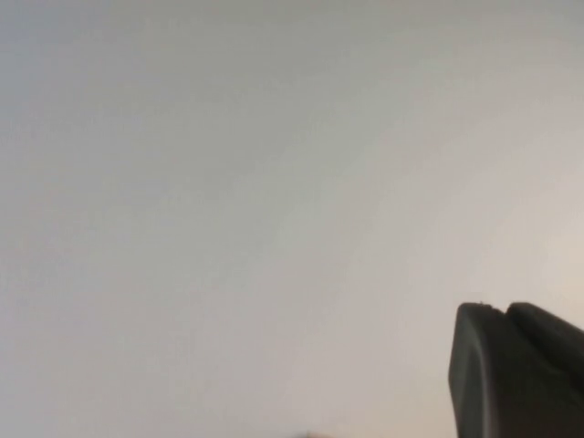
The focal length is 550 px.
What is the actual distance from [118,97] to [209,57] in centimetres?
10.8

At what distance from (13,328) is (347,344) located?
1.282ft

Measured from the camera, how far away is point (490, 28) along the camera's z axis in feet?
2.120

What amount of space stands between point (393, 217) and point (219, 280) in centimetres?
22.3

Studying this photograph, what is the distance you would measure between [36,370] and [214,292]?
0.223m

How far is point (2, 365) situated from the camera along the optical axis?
2.107 feet

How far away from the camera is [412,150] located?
2.164 feet

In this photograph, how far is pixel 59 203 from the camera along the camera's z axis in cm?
61.8

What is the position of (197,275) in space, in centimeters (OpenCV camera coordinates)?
(-11.3, 6.0, 65.3)

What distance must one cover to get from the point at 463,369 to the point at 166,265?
0.566 metres

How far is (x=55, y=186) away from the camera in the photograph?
0.614 meters

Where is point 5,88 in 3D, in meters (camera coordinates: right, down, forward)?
(-0.301, -0.142, 0.585)

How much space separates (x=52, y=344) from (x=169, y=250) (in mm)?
172

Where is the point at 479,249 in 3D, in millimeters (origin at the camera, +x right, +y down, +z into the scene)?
(231, 31, 694)

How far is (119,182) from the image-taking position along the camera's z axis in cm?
62.2

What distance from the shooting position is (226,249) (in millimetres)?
652

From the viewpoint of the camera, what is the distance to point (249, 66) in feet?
2.021

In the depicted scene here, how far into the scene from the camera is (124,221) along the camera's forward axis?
630mm
